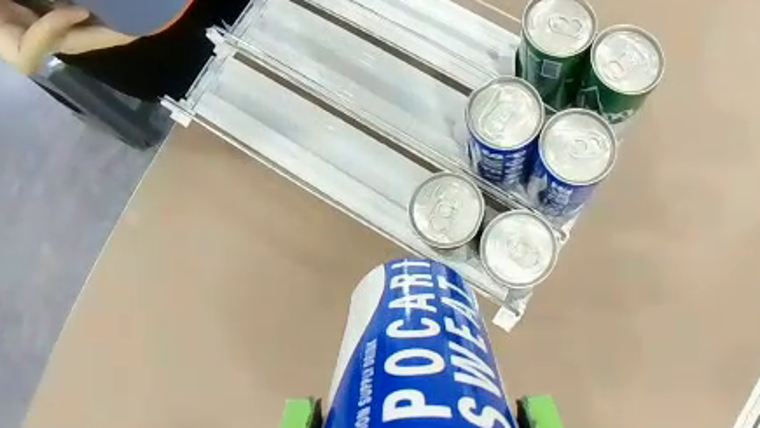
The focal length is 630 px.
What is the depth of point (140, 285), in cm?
56.7
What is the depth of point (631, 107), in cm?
42.3
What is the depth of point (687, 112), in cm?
53.5
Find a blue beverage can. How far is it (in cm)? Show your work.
Position in the image: (504, 109)
Edges: (469, 131), (538, 131)
Span in the image = 538 − 469 = 69 px
Real span ≈ 4.6 cm
Distance = focal length × real span ÷ span in the image = 630 × 4.6 ÷ 69 = 42.0 cm
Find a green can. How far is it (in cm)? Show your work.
Position in the image: (558, 18)
Edges: (520, 40), (585, 56)
Span in the image = √((585 − 520)² + (56 − 40)²) = 67 px
Real span ≈ 4.6 cm
Distance = focal length × real span ÷ span in the image = 630 × 4.6 ÷ 67 = 43.3 cm
